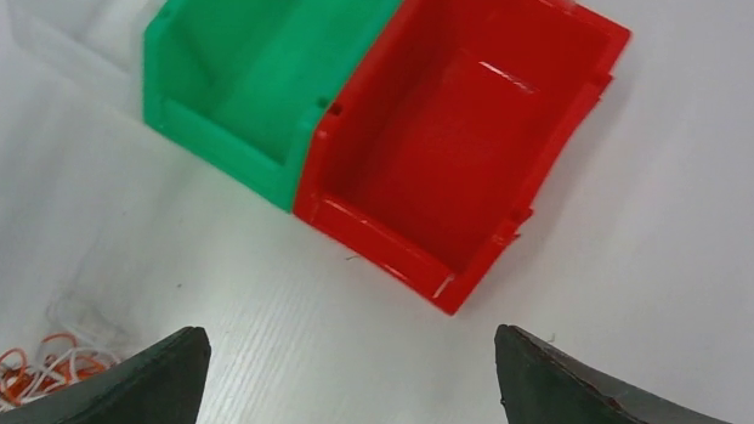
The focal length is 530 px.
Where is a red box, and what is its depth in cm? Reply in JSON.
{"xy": [468, 97], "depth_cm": 36.3}
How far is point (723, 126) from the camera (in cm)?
35.0
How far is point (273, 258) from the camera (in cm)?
35.9
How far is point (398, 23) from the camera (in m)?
0.29
